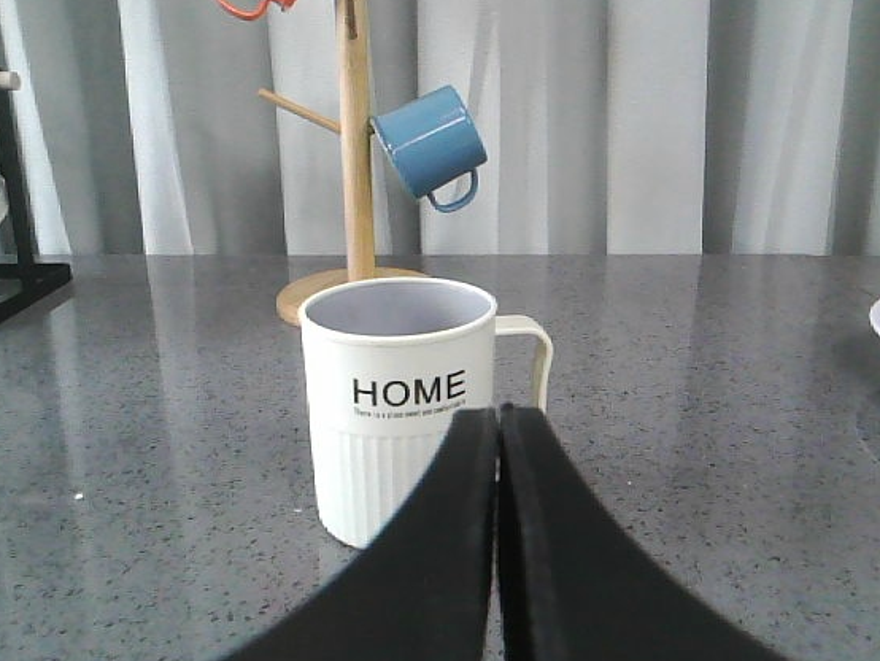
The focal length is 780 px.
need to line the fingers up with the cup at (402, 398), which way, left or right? left
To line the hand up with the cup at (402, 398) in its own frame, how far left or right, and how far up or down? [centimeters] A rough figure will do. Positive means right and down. (-4, 7)
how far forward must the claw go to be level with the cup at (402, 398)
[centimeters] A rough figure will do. 16
